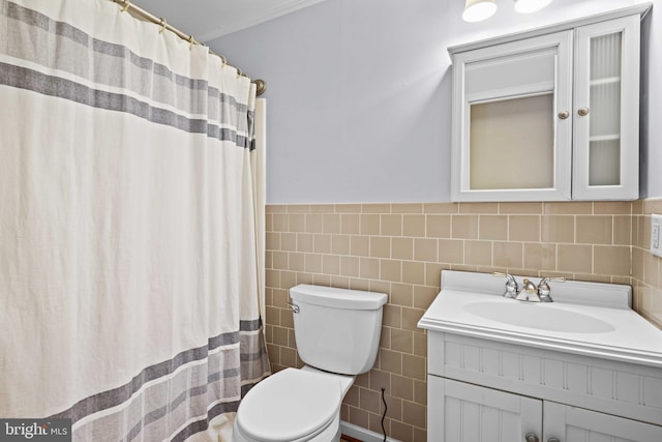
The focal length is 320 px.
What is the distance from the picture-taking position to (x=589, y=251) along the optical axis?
4.07ft

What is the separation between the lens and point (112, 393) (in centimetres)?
114

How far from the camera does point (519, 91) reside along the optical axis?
4.25 ft

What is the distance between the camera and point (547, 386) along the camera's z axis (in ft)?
3.02

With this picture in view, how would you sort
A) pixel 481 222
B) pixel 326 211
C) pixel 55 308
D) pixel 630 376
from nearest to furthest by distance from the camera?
pixel 630 376, pixel 55 308, pixel 481 222, pixel 326 211

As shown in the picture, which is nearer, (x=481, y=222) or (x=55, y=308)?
(x=55, y=308)

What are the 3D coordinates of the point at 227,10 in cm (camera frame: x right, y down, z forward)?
(-61, -124, 188)

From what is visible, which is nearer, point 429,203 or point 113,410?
point 113,410

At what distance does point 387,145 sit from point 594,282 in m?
1.02

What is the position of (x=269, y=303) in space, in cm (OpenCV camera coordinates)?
(-37, 50, 192)

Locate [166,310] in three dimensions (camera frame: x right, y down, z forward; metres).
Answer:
(-0.69, 0.37, 1.33)

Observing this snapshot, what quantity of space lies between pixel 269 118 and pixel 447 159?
1062 millimetres

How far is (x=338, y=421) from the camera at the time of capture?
1.26 meters

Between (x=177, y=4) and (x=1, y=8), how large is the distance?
1.11 metres

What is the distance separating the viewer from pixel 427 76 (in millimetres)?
1495

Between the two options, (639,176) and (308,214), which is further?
(308,214)

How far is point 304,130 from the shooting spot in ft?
5.93

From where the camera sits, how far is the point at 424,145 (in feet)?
4.96

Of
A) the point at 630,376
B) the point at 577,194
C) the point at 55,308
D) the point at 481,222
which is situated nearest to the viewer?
the point at 630,376

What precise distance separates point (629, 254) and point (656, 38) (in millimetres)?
740

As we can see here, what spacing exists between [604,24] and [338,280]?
1504mm

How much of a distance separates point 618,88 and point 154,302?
195cm

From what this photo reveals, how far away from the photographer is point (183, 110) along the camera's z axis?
145 centimetres
